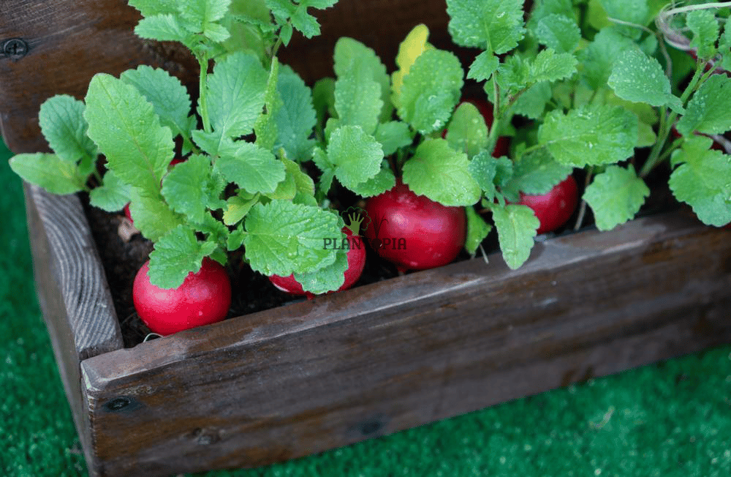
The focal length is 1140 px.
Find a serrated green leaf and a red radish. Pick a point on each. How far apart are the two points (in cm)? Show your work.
Serrated green leaf: at (128, 132), depth: about 34.4 cm
Red radish: at (414, 229), depth: about 36.6 cm
Difference across the image: about 9.2 cm
Depth difference = 36.6 - 34.4 = 2.2 cm
Distance = sqrt(difference across the image^2 + depth difference^2) = sqrt(9.2^2 + 2.2^2) = 9.5 cm
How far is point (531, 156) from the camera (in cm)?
37.8
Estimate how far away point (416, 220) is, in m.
0.366
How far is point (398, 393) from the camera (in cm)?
39.9
